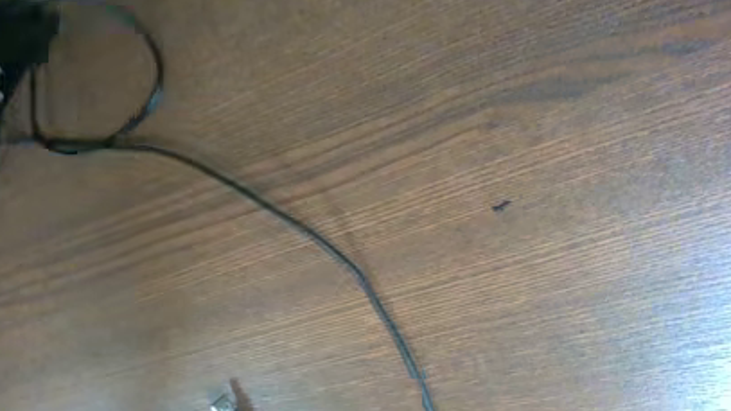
Is the spot at <26, 83> nearer than 90 centimetres to the camera or not?
Answer: yes
What's the depth to the spot at <139, 318> (cm)? Digits only.
Answer: 38.5
Is the spot at <281, 106> less than 60 centimetres out from the lens?
Answer: yes
Any idea how far the spot at <139, 318> is from the spot at <293, 124> (cm)? Digits only.
Answer: 17.5
